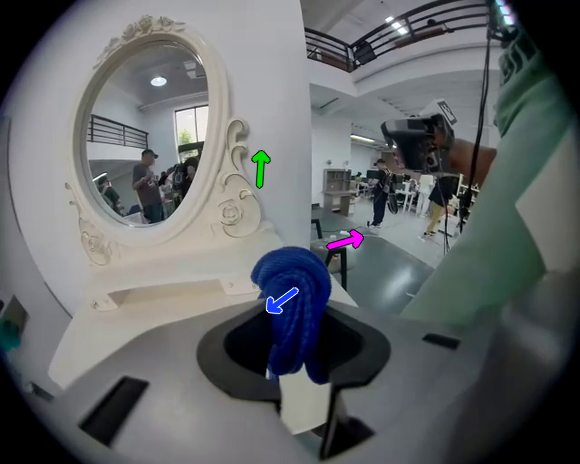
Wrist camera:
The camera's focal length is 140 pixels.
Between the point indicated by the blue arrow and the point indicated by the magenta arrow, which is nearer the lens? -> point indicated by the blue arrow
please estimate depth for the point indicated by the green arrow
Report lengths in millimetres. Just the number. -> 363
